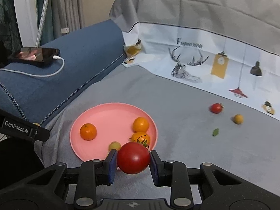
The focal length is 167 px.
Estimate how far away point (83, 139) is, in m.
0.371
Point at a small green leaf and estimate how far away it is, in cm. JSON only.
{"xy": [215, 132], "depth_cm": 40.2}
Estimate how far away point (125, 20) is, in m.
0.658
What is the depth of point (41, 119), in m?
0.361
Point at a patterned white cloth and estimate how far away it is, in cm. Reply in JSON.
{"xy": [213, 64], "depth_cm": 61.8}
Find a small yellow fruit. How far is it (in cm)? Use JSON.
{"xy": [238, 119], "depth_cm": 41.6}
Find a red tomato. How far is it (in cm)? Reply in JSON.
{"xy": [133, 157], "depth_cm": 12.9}
